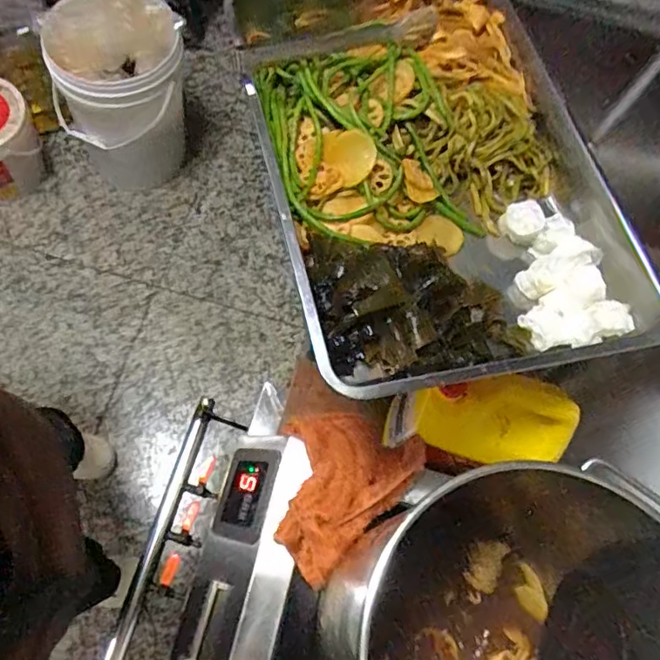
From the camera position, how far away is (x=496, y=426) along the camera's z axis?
2.372 ft

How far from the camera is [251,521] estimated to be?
28.32 inches

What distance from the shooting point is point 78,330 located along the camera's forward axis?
1390mm

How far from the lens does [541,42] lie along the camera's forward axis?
1.111m

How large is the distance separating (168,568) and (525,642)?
1.911ft

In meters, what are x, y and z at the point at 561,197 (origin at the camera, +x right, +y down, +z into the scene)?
(0.292, -0.169, 0.745)

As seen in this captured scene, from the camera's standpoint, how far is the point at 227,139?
5.693 feet

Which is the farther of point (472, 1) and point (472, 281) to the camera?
point (472, 1)

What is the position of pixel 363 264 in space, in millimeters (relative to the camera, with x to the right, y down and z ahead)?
(33, -71, 604)

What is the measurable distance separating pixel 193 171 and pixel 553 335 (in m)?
1.306

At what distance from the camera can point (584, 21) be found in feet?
3.635

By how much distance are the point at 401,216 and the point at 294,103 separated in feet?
0.695

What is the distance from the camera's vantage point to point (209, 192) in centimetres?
162.3

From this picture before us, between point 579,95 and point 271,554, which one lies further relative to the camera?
point 579,95

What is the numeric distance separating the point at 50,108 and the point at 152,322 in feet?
2.337

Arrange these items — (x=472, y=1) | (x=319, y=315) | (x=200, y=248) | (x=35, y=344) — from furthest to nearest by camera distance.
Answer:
(x=200, y=248)
(x=35, y=344)
(x=472, y=1)
(x=319, y=315)

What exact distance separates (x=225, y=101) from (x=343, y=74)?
3.737 ft

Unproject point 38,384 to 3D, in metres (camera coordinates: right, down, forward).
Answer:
(-0.746, 0.140, 1.303)

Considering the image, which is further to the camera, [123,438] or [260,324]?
[260,324]

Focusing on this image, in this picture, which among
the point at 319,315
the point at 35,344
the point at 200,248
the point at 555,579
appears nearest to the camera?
the point at 319,315

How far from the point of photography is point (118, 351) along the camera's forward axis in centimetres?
137.8

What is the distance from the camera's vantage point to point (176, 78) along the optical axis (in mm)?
1312

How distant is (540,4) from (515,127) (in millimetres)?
503
